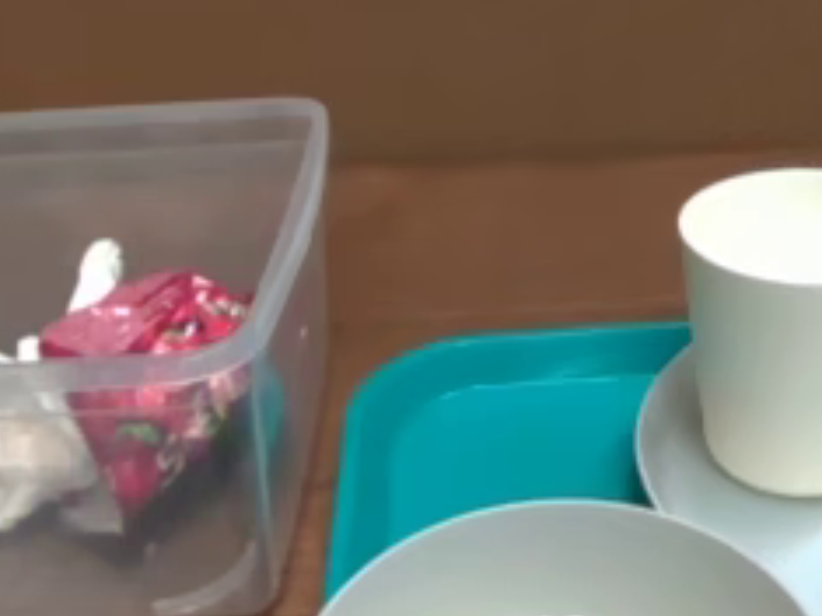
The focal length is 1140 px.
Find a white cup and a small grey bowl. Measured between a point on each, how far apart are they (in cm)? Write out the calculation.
White cup: at (809, 239), depth ≈ 36.3 cm
Small grey bowl: at (543, 558), depth ≈ 30.0 cm
Difference in the image plane ≈ 12.4 cm
Depth difference = 36.3 − 30.0 = 6.3 cm
Distance = √(difference in the image plane² + depth difference²) = √(12.4² + 6.3²) = 13.9 cm
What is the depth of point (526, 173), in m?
0.606
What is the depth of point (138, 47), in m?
0.610
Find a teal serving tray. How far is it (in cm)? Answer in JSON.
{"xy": [491, 425], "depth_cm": 40.6}
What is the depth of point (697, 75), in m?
0.603
